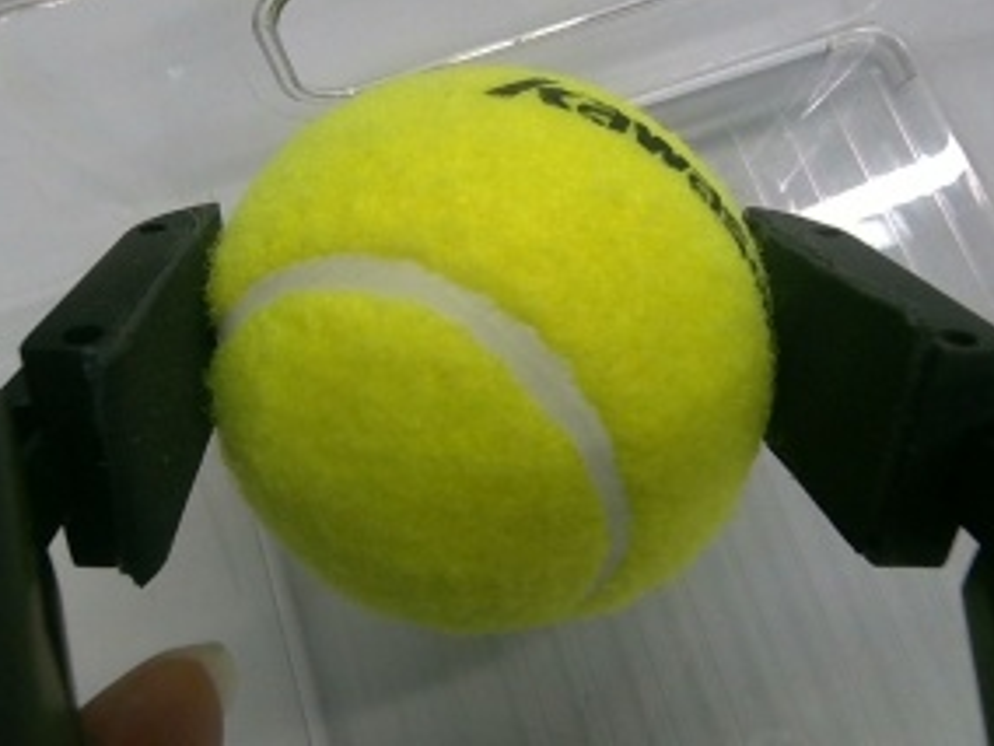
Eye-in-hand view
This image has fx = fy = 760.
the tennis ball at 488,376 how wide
0.067 meters
